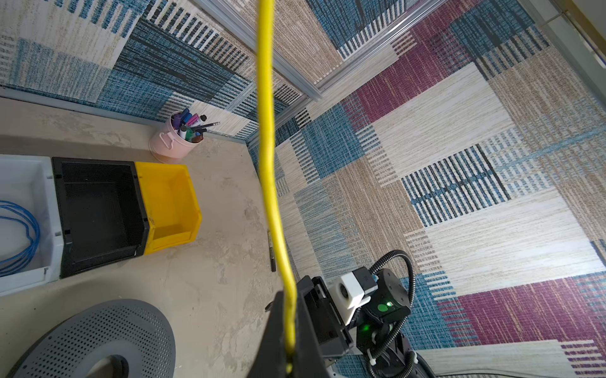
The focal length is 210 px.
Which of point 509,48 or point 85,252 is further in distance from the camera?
point 509,48

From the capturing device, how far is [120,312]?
1.151 ft

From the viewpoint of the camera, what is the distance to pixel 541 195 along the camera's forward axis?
533mm

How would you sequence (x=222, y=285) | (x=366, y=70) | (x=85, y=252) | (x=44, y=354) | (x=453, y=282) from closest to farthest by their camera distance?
1. (x=44, y=354)
2. (x=85, y=252)
3. (x=222, y=285)
4. (x=453, y=282)
5. (x=366, y=70)

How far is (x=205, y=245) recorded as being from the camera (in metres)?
0.599

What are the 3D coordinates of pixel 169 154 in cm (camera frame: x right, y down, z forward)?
(-32.8, -7.2, 57.2)

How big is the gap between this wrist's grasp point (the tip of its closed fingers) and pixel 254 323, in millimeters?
636

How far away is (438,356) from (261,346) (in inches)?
34.64

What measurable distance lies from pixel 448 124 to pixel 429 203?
225 mm

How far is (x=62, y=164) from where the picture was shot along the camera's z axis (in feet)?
1.193

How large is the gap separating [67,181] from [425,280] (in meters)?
0.940

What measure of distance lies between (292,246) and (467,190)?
638 mm

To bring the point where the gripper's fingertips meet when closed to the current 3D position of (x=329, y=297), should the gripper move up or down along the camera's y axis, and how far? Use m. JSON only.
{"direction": "down", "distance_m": 0.119}

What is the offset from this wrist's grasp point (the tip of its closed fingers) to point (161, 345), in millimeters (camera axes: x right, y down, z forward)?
(-228, 219, 282)

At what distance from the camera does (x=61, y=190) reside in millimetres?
343

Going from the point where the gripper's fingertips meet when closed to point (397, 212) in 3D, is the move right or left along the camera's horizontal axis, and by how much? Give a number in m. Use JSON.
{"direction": "right", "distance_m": 0.354}

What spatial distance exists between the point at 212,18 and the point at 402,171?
65.6cm

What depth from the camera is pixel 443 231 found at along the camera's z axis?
63.8 centimetres

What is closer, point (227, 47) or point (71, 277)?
point (71, 277)

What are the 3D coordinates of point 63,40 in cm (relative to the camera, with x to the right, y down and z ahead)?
(-42.2, -24.8, 39.3)

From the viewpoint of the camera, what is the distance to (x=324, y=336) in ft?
0.226

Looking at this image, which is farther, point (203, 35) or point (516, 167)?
point (516, 167)

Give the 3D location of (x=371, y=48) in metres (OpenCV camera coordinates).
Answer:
(0.275, -0.425, 0.715)

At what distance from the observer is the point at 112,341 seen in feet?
1.082

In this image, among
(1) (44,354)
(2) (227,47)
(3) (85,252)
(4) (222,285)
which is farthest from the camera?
(4) (222,285)

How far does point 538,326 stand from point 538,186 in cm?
33.8

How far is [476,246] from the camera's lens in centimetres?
60.0
